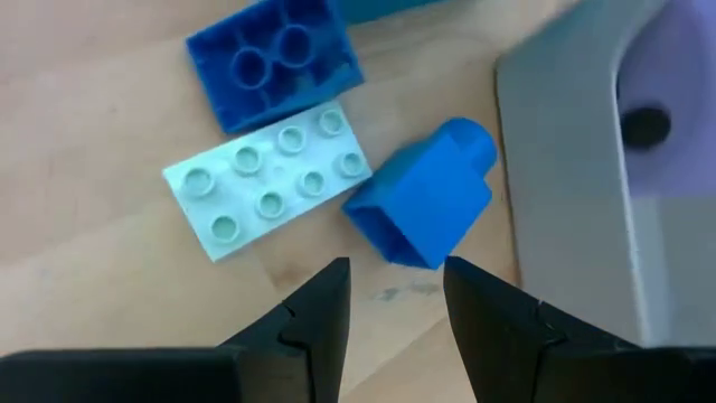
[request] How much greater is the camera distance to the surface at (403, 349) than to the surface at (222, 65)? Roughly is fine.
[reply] About 0.04 metres.
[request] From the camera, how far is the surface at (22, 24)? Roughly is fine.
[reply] About 0.10 metres.
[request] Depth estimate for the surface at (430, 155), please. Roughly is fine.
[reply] About 0.12 metres.
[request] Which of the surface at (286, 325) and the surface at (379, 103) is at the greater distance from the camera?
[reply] The surface at (379, 103).
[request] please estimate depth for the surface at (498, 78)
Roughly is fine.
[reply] About 0.18 metres.
